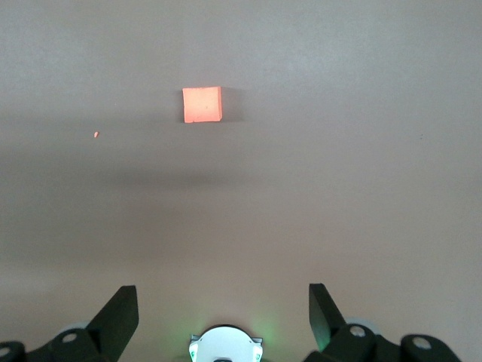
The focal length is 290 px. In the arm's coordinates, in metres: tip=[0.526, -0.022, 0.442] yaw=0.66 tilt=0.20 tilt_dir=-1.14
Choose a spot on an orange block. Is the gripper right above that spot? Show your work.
Orange block: pixel (203, 107)
Spot straight below the gripper: (245, 143)
Error right in the image: about -0.073 m
Error up in the image: about 0.074 m
Image right, in the arm's axes = (cos(yaw), sin(yaw)) = (cos(0.66), sin(0.66)) = (0.790, 0.613)
Image up, in the arm's axes = (-sin(yaw), cos(yaw)) = (-0.613, 0.790)
Move = error right * image right + error up * image up = -0.073 * (0.790, 0.613) + 0.074 * (-0.613, 0.790) = (-0.103, 0.014) m
Target = tip + move = (0.526, -0.022) + (-0.103, 0.014) = (0.423, -0.008) m
Distance to move = sqrt((-0.103)^2 + 0.014^2) = 0.104 m
Lined up (within 0.02 m)? 0.104 >= 0.02, so no
